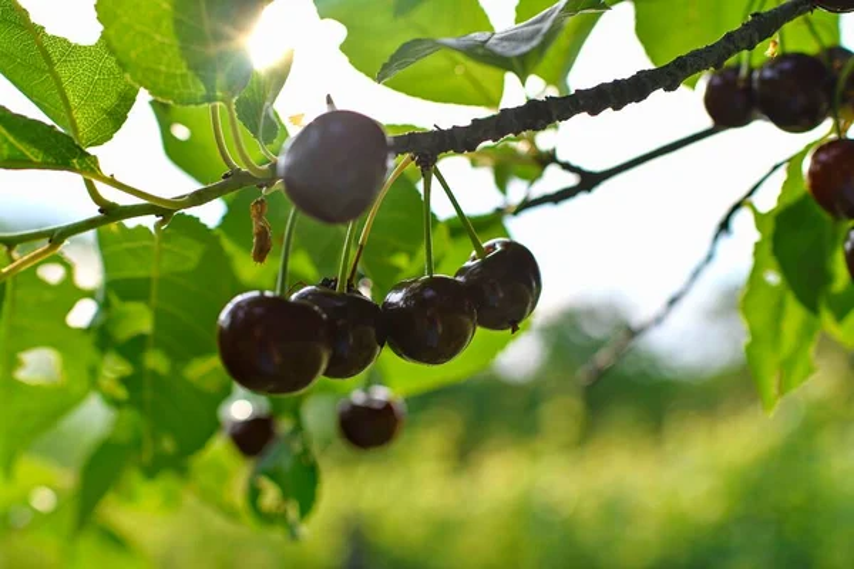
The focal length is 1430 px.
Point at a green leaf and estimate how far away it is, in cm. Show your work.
Pixel: (776, 316)
Endpoints: (773, 407), (790, 162)
Apparent size = sqrt((790 - 773)**2 + (407 - 162)**2) = 246 px
Physical size ~ 6.8 cm
Depth = focal length * physical size / apparent size = 1430 * 6.8 / 246 = 39.5 cm
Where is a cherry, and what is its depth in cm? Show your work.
Pixel: (336, 165)
Endpoints: (302, 211), (370, 118)
Apparent size = sqrt((370 - 302)**2 + (211 - 118)**2) = 115 px
Physical size ~ 1.8 cm
Depth = focal length * physical size / apparent size = 1430 * 1.8 / 115 = 22.4 cm
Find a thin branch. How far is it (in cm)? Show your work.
Pixel: (666, 309)
Endpoints: (587, 383), (794, 155)
Apparent size = sqrt((794 - 587)**2 + (383 - 155)**2) = 308 px
Physical size ~ 9.7 cm
Depth = focal length * physical size / apparent size = 1430 * 9.7 / 308 = 45.0 cm
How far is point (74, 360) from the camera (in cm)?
41.9
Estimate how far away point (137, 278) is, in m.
0.375
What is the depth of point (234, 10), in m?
0.242
